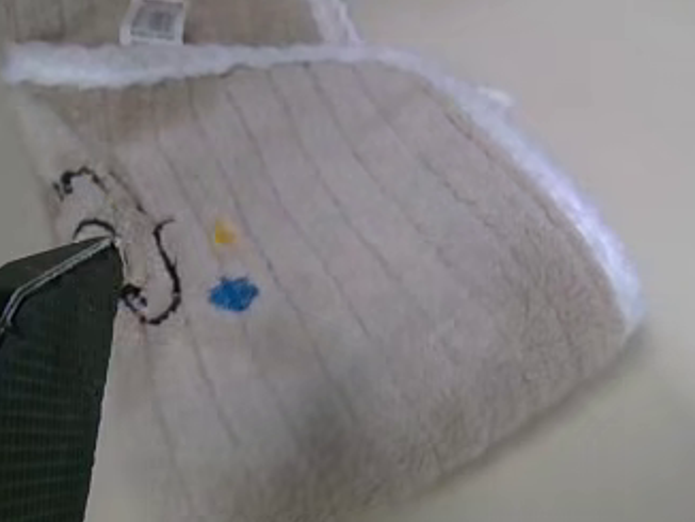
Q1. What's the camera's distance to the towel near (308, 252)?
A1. Somewhere near 20.0 cm.

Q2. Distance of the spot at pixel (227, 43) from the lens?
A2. 24.8 cm or so.

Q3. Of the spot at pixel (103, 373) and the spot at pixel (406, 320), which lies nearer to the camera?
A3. The closer one is the spot at pixel (103, 373).

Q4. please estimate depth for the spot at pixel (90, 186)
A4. About 21.3 cm from the camera.

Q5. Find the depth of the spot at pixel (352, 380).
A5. It's about 18.7 cm away.

